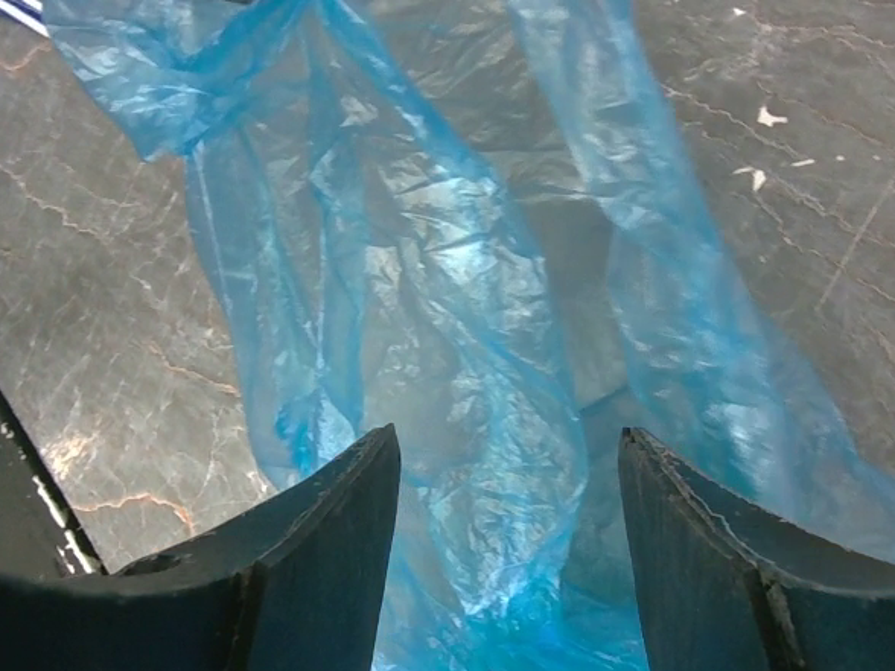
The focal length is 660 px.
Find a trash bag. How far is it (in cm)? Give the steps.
Pixel: (466, 254)
Endpoints: (245, 412), (702, 203)
Apparent size = sqrt((702 - 245)**2 + (412 - 203)**2) = 503 px
Real size ~ 21.6 cm
Depth = focal length * real size / apparent size = 660 * 21.6 / 503 = 28.3 cm
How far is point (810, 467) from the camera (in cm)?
24.1
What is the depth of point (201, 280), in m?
0.308
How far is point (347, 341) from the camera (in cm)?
28.8
